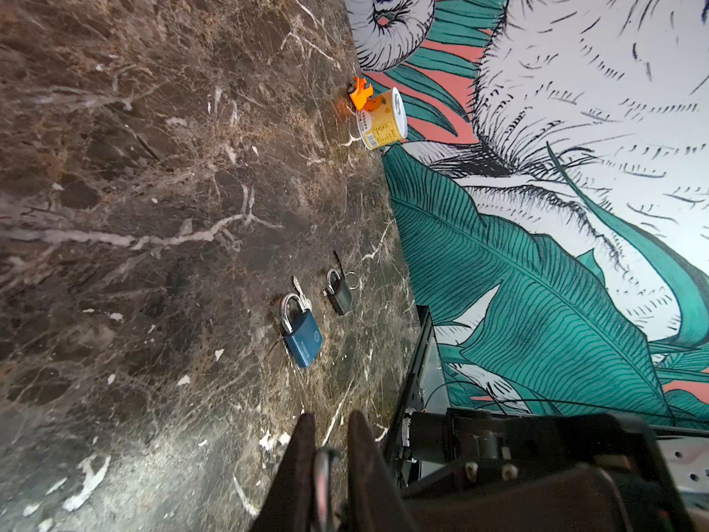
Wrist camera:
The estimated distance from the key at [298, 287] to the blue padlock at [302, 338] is 1.9 inches.
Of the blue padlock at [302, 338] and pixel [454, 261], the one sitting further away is pixel [454, 261].
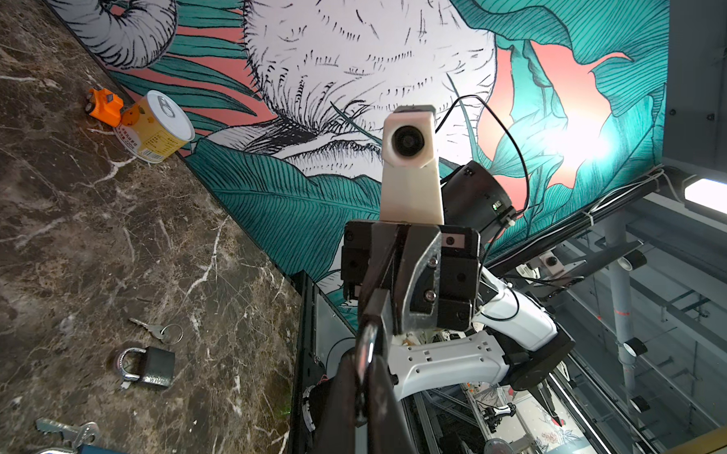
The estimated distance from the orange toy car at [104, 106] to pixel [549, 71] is 30.1 inches.
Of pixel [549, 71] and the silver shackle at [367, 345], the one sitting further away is pixel [549, 71].
